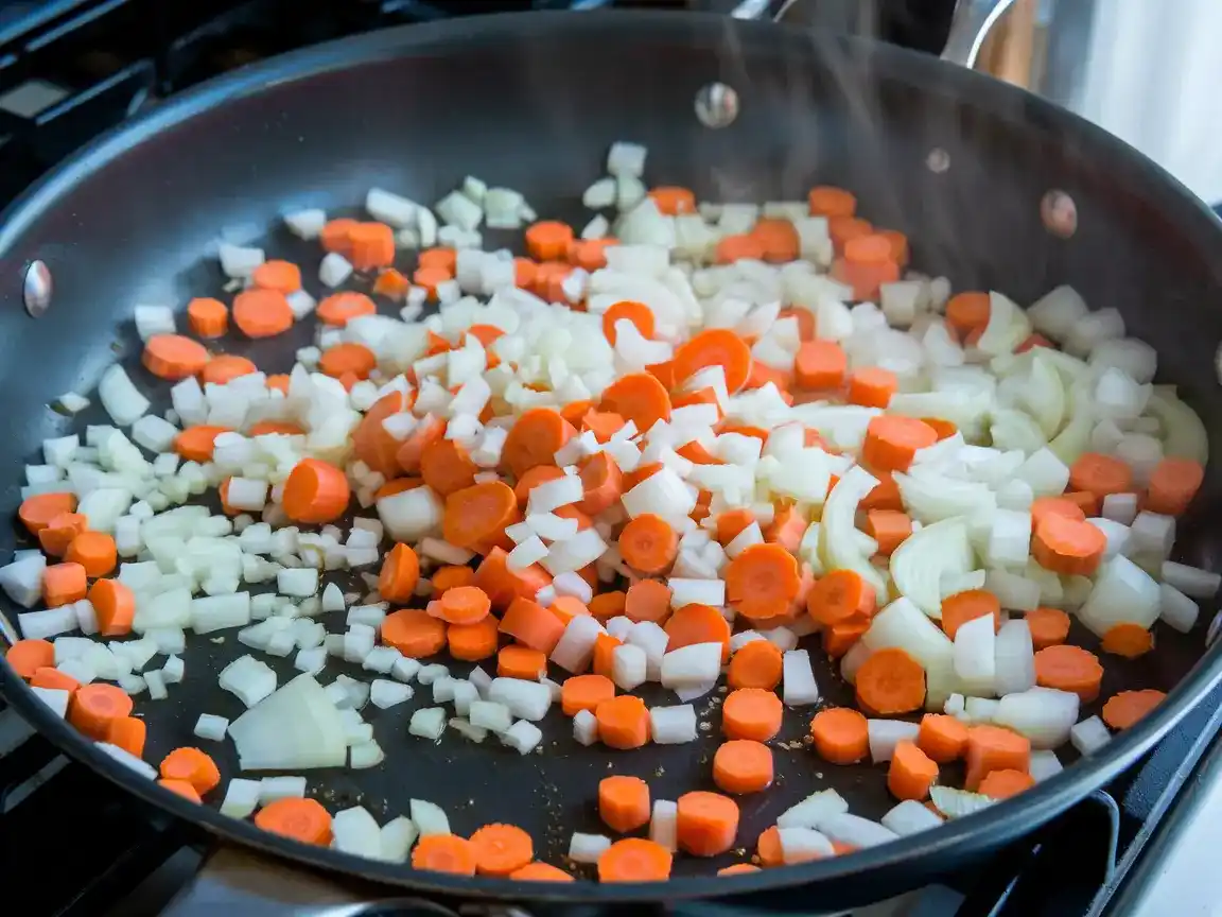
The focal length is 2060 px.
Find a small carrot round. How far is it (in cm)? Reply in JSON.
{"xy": [715, 355], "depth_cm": 56.6}
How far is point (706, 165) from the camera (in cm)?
65.0
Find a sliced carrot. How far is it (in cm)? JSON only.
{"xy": [296, 819], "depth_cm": 46.7}
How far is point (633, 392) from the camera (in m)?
0.55
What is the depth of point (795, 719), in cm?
50.0
